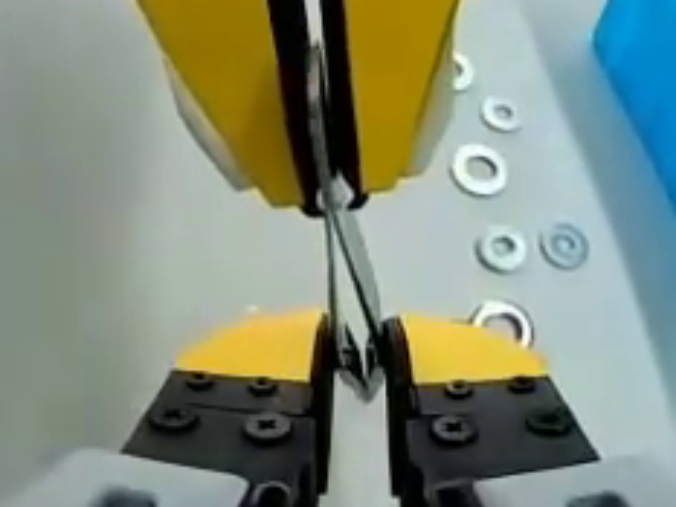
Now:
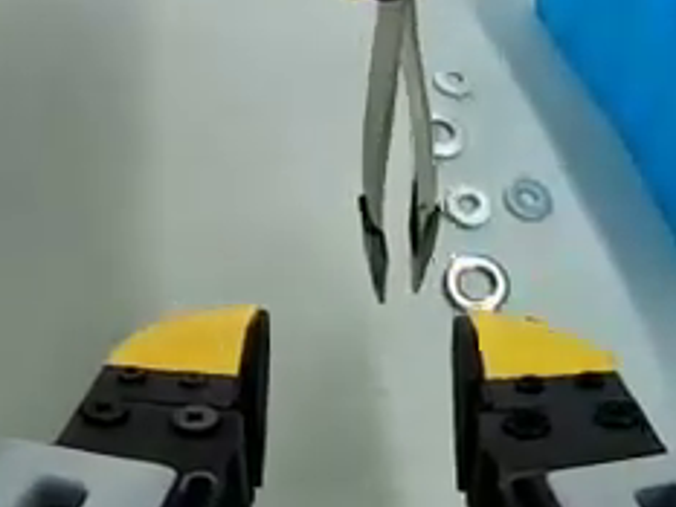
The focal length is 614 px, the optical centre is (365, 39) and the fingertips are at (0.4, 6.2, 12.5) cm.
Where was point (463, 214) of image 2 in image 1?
[496, 257]
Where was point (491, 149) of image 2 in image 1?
[533, 190]
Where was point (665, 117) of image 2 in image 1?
out of view
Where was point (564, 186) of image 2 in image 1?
[603, 236]
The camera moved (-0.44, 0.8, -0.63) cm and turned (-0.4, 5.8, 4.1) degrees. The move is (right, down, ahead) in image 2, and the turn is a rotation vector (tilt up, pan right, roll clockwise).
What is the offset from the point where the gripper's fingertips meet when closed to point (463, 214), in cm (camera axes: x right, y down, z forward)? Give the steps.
In image 1: (496, 257)
Lens distortion: too large to triangulate
Estimated depth ≈ 17.9 cm
Right of the camera ≈ 3.0 cm
Down from the camera ≈ 5.3 cm
Offset = (right, down, depth) - fingertips = (3.0, 5.3, 17.9) - (0.4, 6.2, 12.5) = (2.6, -0.9, 5.4) cm
If I closed now, would that point be between the fingertips? no
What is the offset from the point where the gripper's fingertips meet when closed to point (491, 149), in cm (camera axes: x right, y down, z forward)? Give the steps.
In image 1: (533, 190)
Lens distortion: too large to triangulate
Estimated depth ≈ 20.0 cm
Right of the camera ≈ 4.2 cm
Down from the camera ≈ 3.7 cm
Offset = (right, down, depth) - fingertips = (4.2, 3.7, 20.0) - (0.4, 6.2, 12.5) = (3.8, -2.5, 7.5) cm
If I closed now, would that point be between the fingertips? no
